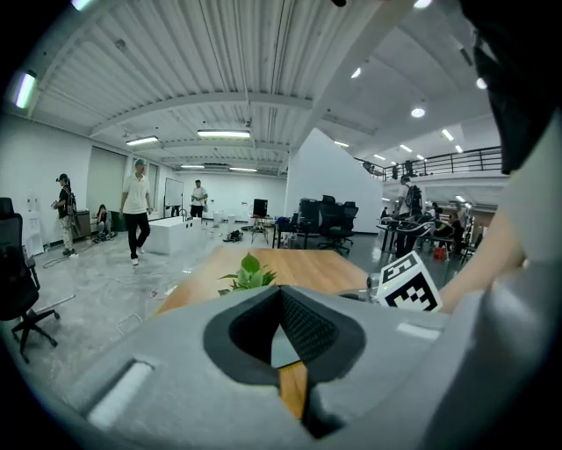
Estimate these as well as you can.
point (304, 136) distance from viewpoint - 258.6 cm.
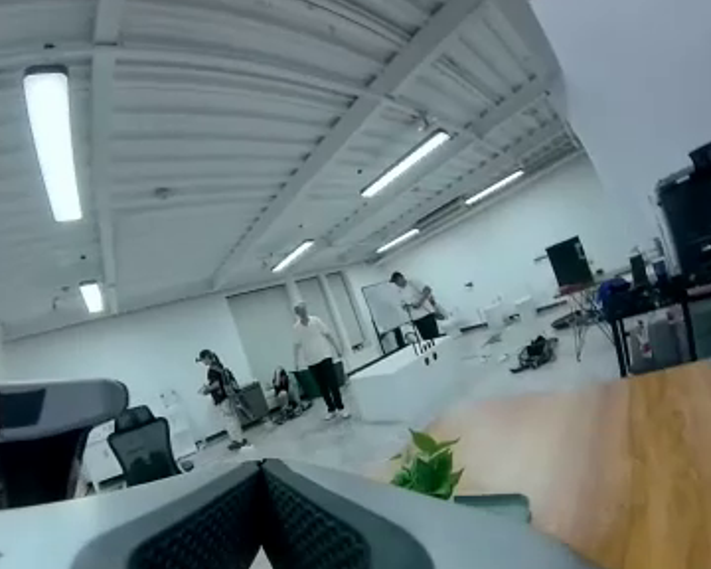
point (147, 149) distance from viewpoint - 173.4 cm.
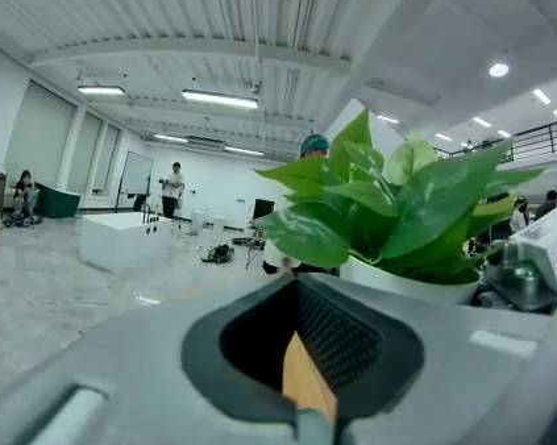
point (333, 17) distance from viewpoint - 112.5 cm.
